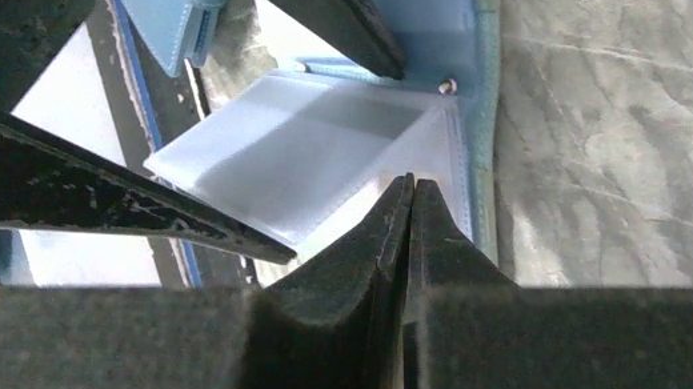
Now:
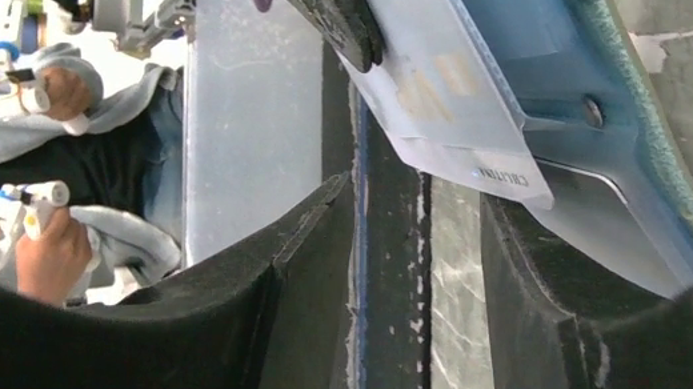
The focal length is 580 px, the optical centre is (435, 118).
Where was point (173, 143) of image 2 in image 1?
hidden
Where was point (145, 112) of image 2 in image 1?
out of view
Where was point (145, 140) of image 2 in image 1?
out of view
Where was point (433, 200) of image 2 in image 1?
hidden
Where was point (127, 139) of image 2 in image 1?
out of view
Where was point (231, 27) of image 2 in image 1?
hidden
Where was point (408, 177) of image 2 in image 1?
hidden
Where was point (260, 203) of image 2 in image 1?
hidden
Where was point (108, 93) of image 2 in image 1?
out of view
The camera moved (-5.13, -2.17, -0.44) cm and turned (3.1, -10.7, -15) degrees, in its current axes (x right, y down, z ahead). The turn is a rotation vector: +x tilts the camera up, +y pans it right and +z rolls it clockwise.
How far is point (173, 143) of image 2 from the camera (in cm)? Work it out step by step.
Match in image 1: hidden, so can't triangulate
Estimated depth ≈ 100.2 cm
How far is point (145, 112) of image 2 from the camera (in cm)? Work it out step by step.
Match in image 1: out of view, so can't triangulate
Estimated depth ≈ 104.3 cm
